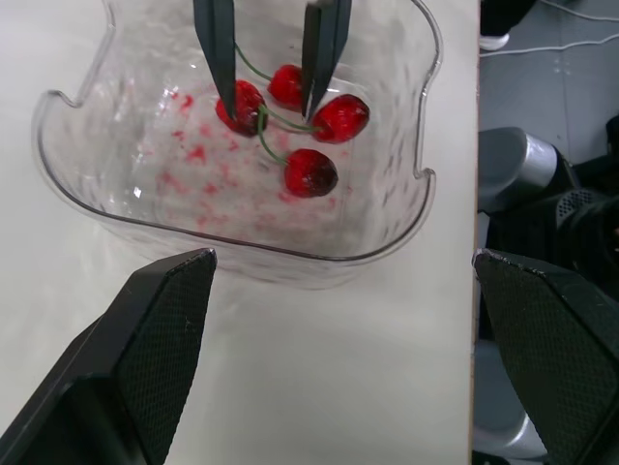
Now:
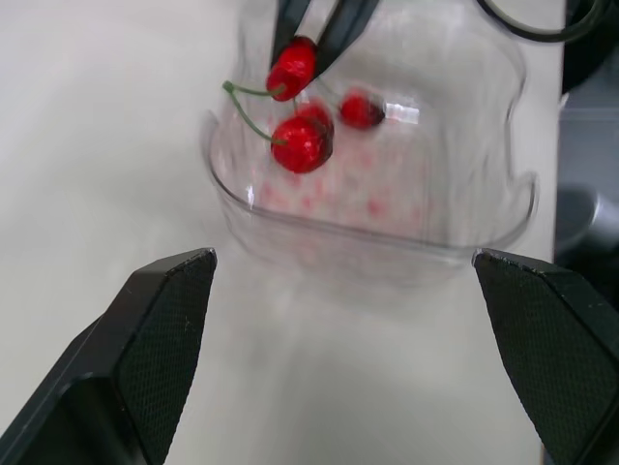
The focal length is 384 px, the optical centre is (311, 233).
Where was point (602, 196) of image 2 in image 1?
[531, 138]
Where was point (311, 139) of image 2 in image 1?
moved
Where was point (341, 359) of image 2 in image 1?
[260, 342]
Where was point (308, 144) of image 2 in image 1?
moved
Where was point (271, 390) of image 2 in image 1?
hidden
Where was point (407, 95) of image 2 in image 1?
hidden
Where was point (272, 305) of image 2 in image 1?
hidden
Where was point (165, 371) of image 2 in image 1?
on the gripper
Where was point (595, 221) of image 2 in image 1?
[525, 165]
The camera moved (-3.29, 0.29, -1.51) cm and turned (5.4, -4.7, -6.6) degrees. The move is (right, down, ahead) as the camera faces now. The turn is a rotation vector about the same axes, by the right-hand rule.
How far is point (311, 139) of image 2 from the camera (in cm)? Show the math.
In image 1: it moved, so can't triangulate
Depth by eye ≈ 21.6 cm
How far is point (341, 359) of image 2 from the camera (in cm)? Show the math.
In image 1: (260, 342)
Lens distortion: small
Without the rotation = (260, 342) rotated by (-5.4, 4.7, 6.6) degrees = (276, 376)
Disparity in x = 276 − 341 = -65 px
Pixels from centre = 276 − 311 = -35 px
Depth = (focal length × move right − pixels from centre × move ahead) ÷ disparity = (384 × (-3.29) − (-35) × (-1.51)) ÷ (-65) = (-1263.36 − 52.85) ÷ (-65) = -1316.21 ÷ (-65) = 20.2 cm
